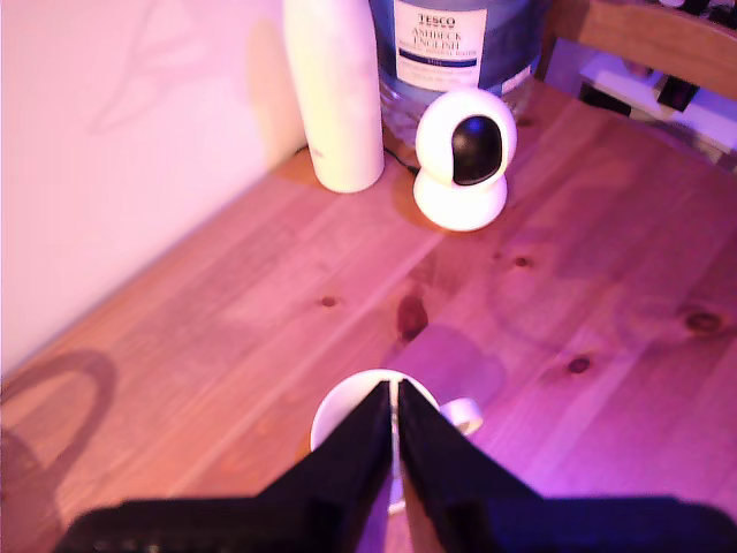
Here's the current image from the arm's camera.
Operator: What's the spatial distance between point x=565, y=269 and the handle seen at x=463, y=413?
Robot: 186 mm.
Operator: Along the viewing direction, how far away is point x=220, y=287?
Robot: 455 mm.
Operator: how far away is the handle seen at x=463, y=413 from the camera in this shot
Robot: 321 mm.
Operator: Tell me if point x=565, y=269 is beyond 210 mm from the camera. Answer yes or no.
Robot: Yes.
